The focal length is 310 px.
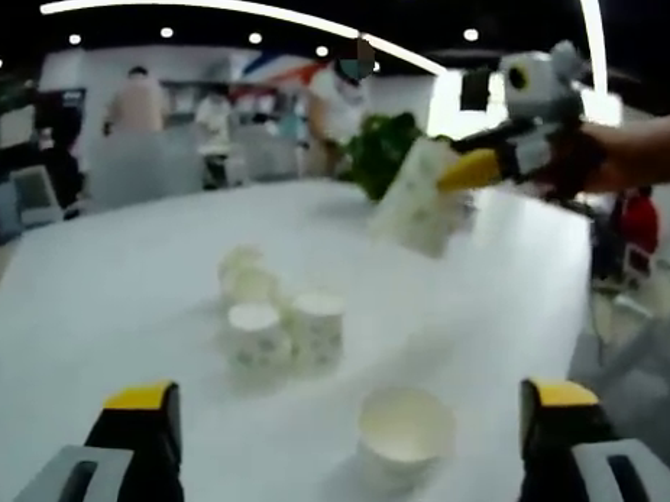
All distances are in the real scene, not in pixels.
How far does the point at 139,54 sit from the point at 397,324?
5.296 meters

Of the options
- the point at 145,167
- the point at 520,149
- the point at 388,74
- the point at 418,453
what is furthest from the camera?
the point at 388,74

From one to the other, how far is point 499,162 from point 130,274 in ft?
1.980

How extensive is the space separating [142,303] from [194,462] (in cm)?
30.0

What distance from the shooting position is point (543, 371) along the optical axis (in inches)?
12.91

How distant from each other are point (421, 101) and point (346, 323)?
5570 millimetres

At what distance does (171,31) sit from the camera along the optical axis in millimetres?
3447

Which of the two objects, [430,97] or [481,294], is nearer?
[481,294]

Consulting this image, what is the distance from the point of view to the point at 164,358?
322mm

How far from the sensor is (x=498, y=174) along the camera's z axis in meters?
0.206

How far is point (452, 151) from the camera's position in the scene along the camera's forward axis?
21.4 centimetres

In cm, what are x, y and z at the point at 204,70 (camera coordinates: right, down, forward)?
(-215.0, -295.7, 409.7)

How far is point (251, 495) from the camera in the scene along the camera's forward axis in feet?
0.611

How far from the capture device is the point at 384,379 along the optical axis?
32.9 cm

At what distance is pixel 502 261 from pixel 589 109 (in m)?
4.791

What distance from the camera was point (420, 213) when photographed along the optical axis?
22.5 centimetres

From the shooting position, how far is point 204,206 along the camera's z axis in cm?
94.4

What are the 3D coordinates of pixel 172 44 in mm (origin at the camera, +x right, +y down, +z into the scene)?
(-2604, -3288, 3584)

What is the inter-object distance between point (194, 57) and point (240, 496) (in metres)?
5.472

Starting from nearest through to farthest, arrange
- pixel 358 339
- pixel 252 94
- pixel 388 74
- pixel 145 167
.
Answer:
pixel 358 339 → pixel 145 167 → pixel 252 94 → pixel 388 74

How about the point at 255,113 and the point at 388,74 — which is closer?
the point at 255,113

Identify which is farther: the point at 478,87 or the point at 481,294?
the point at 478,87

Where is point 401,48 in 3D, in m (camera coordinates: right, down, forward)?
(1.098, -3.430, 4.321)
